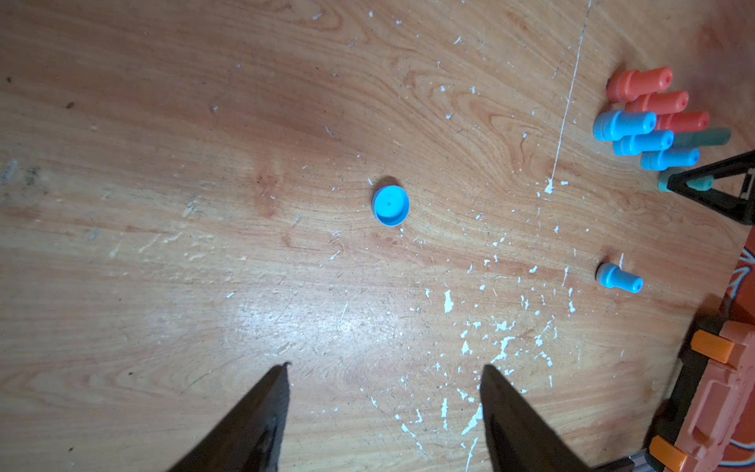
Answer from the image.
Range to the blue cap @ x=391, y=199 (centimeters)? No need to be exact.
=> Somewhere near 19 cm.
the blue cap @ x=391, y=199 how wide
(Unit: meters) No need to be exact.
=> About 0.03 m.
